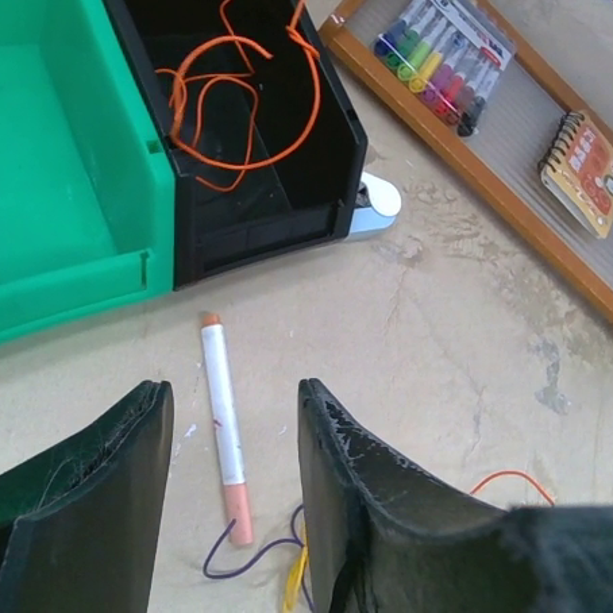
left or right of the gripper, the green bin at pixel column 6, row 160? left
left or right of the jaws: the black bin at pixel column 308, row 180 right
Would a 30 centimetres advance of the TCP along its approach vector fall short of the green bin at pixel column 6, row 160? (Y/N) N
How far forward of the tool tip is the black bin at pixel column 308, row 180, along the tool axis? 214 millimetres
